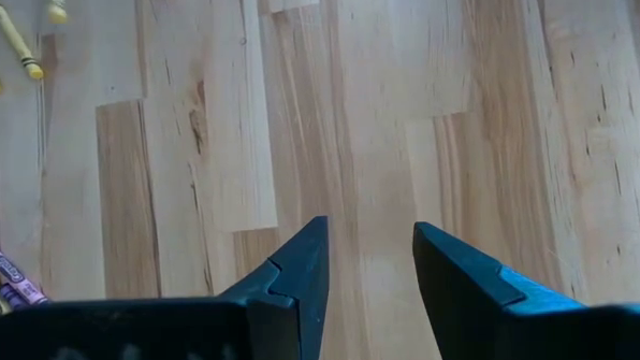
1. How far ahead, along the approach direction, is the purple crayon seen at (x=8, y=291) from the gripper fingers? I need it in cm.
10.6 cm.
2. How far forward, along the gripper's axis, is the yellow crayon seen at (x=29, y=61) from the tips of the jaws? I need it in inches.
7.2 in.
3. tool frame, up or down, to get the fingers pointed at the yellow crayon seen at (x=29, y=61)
Up.
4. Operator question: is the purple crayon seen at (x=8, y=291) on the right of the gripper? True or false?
False.
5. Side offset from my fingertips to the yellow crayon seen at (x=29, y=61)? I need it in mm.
257 mm to the left.
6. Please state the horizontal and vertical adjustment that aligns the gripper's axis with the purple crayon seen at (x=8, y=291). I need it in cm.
25.4 cm to the left, 11.0 cm down.
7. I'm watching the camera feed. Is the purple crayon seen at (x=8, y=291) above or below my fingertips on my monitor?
Below.
